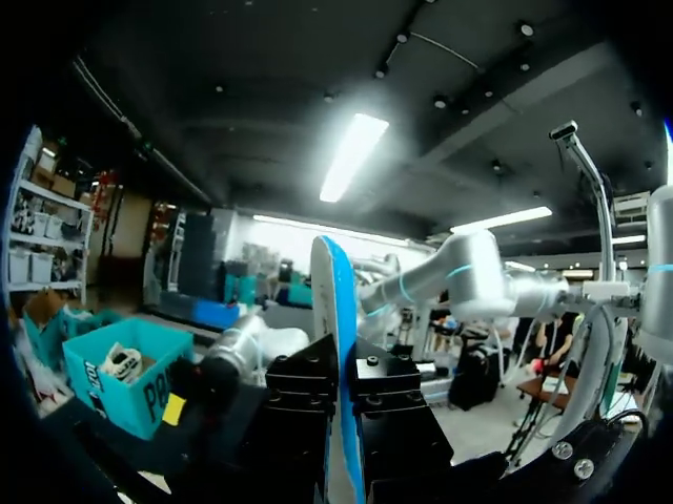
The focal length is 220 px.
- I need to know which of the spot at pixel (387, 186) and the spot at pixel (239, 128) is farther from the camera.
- the spot at pixel (387, 186)
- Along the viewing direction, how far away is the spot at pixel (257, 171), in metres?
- 3.49 m
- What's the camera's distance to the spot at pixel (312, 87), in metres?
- 1.69 m
